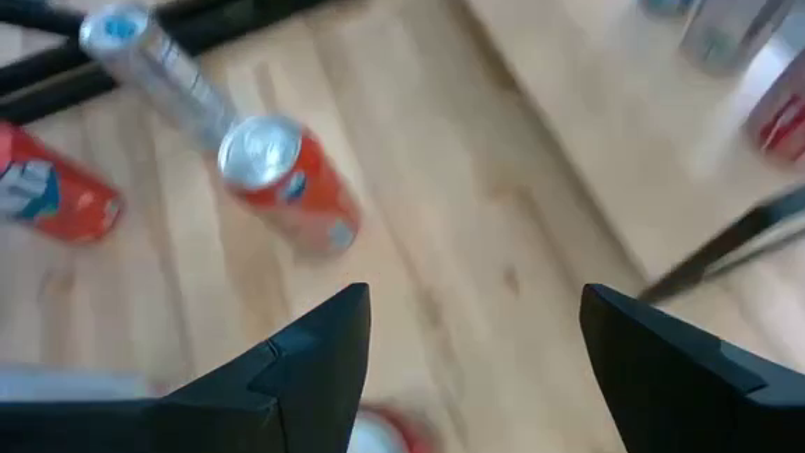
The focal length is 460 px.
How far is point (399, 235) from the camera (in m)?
0.38
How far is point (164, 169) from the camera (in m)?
0.44
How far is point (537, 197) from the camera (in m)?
0.38
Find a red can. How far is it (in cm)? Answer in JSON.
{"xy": [57, 199], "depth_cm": 35.8}
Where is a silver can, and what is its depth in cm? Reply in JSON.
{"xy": [126, 42], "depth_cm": 32.1}
